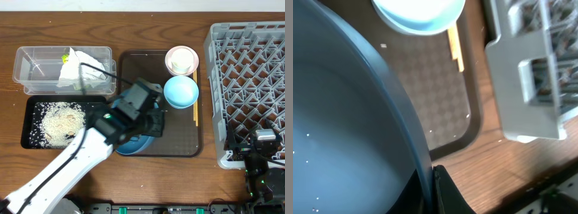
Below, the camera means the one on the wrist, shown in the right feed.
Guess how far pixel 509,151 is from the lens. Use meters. 0.349 m
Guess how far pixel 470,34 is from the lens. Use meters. 0.297 m
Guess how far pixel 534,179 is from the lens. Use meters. 0.382 m
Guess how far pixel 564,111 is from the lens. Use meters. 0.256 m
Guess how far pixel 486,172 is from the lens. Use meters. 0.330 m
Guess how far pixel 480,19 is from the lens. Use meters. 0.303 m
